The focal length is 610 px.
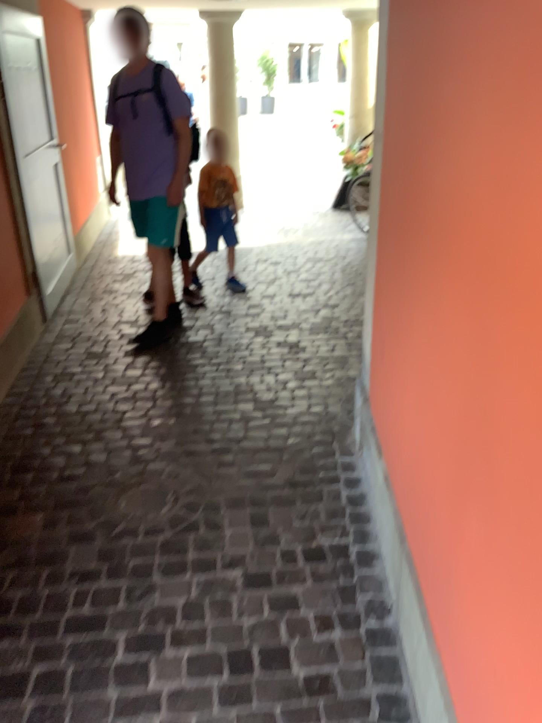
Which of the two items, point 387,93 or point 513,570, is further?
point 387,93

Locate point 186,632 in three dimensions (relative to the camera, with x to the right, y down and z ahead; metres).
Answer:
(-0.24, 0.80, 1.74)

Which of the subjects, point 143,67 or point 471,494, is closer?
point 471,494

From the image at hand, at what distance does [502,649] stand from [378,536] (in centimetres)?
101

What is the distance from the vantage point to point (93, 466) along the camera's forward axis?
8.18 feet

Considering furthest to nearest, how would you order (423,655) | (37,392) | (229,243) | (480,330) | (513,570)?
(229,243)
(37,392)
(423,655)
(480,330)
(513,570)

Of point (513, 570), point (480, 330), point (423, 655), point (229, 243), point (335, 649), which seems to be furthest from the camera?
point (229, 243)

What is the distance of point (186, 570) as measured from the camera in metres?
1.96

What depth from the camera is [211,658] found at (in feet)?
5.44

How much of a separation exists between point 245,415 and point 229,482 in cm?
55

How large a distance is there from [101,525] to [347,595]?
2.93 feet

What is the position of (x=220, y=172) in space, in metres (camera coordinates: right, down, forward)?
(-0.37, -1.33, 4.46)

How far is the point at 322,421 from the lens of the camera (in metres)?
2.84

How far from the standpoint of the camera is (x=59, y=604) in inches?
72.1

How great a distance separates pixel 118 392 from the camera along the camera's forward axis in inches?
122

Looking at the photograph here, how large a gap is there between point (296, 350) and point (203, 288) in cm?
139

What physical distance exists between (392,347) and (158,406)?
4.95 ft

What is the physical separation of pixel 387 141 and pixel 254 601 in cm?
144

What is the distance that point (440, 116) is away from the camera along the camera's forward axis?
125cm

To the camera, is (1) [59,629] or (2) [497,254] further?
(1) [59,629]

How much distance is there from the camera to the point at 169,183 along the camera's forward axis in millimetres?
3383

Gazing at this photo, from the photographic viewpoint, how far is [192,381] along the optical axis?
3.24 meters

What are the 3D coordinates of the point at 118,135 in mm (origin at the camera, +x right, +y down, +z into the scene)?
(-839, -1209, 3363)
